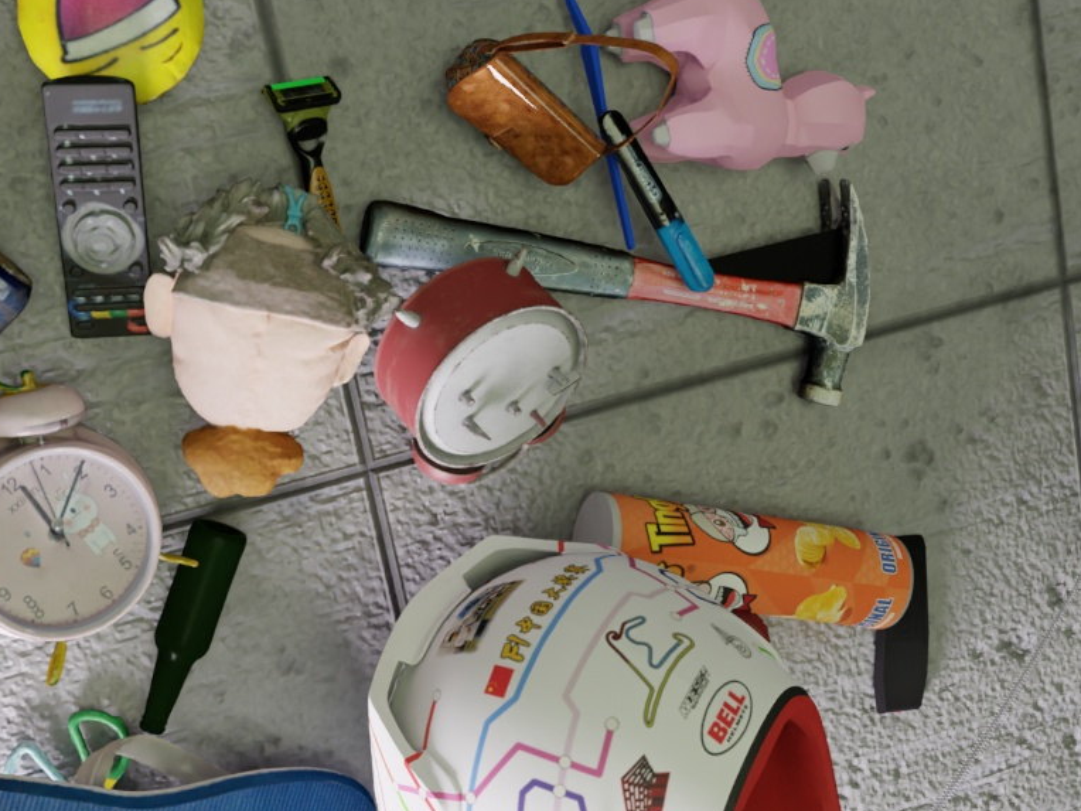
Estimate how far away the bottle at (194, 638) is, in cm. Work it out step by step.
Edge pixels: (223, 523), (149, 734)
Physical span across the view: about 12.6 cm
Span in the image = sqrt((223 - 149)^2 + (734 - 523)^2) = 224 px
Focal length: about 1300 px
Distance = focal length * physical span / span in the image = 1300 * 12.6 / 224 = 73.1 cm
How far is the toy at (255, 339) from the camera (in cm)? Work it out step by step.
Edge pixels: (186, 462), (386, 278)
Physical span across the view: about 14.6 cm
Span in the image = sqrt((386 - 186)^2 + (462 - 278)^2) = 272 px
Distance = focal length * physical span / span in the image = 1300 * 14.6 / 272 = 69.8 cm
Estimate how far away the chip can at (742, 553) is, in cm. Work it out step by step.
Edge pixels: (571, 536), (912, 587)
Physical span across the view: about 21.7 cm
Span in the image = sqrt((912 - 571)^2 + (587 - 536)^2) = 345 px
Distance = focal length * physical span / span in the image = 1300 * 21.7 / 345 = 81.8 cm
